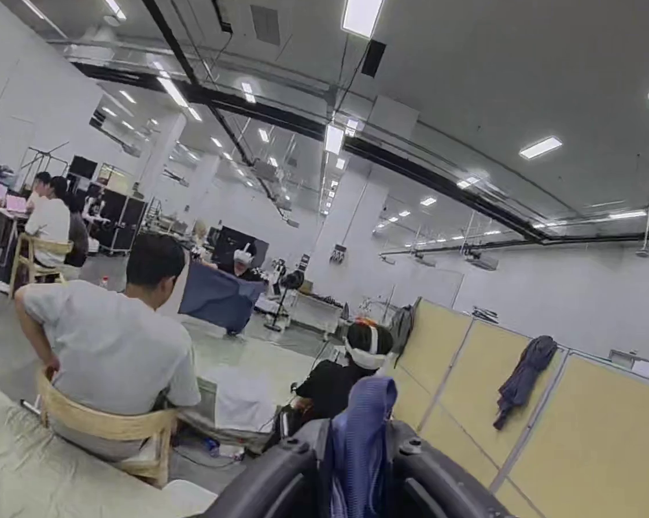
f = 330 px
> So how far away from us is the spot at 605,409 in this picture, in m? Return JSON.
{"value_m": 0.818}
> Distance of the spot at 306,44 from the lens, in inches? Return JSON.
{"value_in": 220.5}
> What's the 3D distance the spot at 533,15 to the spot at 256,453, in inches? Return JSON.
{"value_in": 216.2}
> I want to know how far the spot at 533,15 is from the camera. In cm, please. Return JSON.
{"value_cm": 290.6}
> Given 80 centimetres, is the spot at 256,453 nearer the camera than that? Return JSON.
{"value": false}
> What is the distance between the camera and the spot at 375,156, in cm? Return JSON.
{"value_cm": 589.3}
